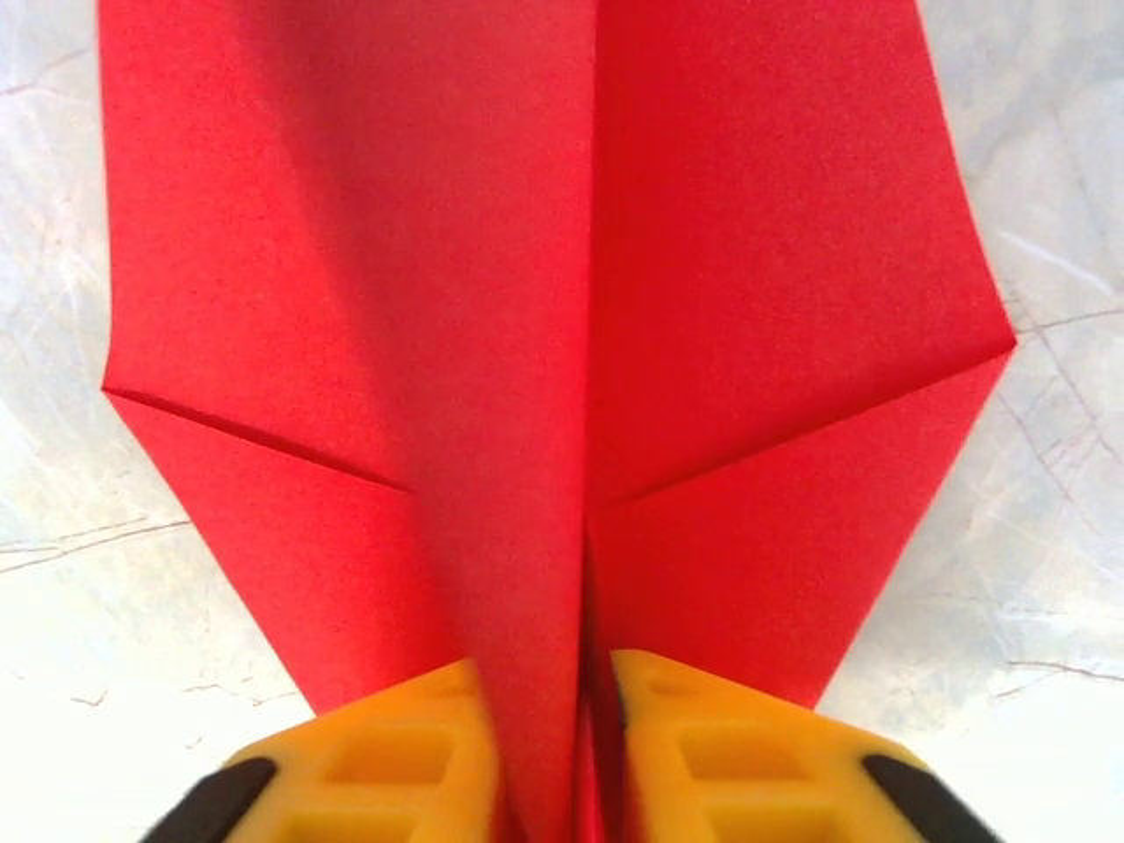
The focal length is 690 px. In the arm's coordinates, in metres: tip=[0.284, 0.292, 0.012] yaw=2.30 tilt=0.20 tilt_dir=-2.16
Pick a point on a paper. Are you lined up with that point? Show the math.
Paper: at (497, 285)
Where the gripper would land: (564, 684)
Error right in the image ≈ -0.007 m
Error up in the image ≈ 0.053 m
Image right, in the arm's axes = (cos(yaw), sin(yaw)) = (cos(2.30), sin(2.30)) = (-0.666, 0.746)
Image up, in the arm's axes = (-sin(yaw), cos(yaw)) = (-0.746, -0.666)
Move = error right · image right + error up · image up = -0.007 · (-0.666, 0.746) + 0.053 · (-0.746, -0.666) = (-0.035, -0.041) m
Target = tip + move = (0.284, 0.292) + (-0.035, -0.041) = (0.249, 0.251) m
Length of the move = √((-0.035)² + (-0.041)²) = 0.054 m
Lined up (within 0.02 m)? 0.054 ≥ 0.02, so no
